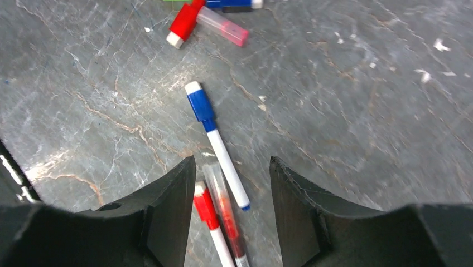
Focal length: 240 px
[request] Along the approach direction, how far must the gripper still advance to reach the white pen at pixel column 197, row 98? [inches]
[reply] around 2.2 in
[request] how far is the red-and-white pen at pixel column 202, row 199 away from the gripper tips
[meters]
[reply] around 0.062 m
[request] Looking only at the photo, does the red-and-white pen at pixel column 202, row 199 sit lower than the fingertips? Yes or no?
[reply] yes
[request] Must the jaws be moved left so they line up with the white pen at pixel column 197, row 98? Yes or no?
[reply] yes
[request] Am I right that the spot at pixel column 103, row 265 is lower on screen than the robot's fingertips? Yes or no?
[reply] yes
